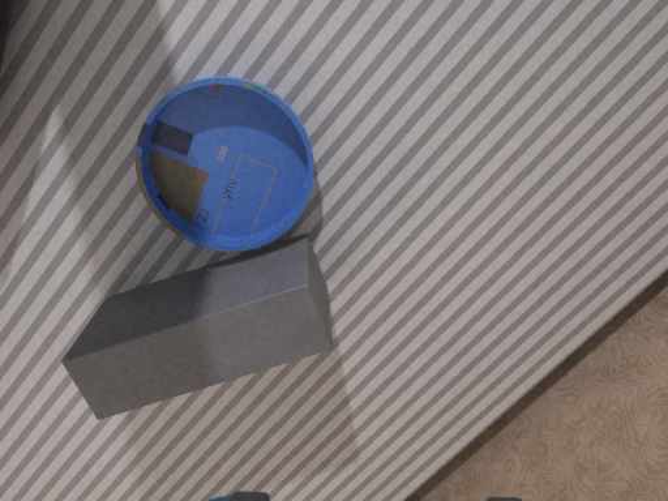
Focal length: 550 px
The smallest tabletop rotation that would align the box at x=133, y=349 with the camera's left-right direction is 18°.
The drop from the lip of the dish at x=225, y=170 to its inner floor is 0.8 in.
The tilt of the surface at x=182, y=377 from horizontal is 0°.
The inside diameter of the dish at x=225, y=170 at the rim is 4.4 in.
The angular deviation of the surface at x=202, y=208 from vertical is 90°.
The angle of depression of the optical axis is 67°.
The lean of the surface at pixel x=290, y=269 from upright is 0°.
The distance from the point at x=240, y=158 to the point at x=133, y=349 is 5.7 in.
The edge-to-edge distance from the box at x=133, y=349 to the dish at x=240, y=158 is 0.4 in.
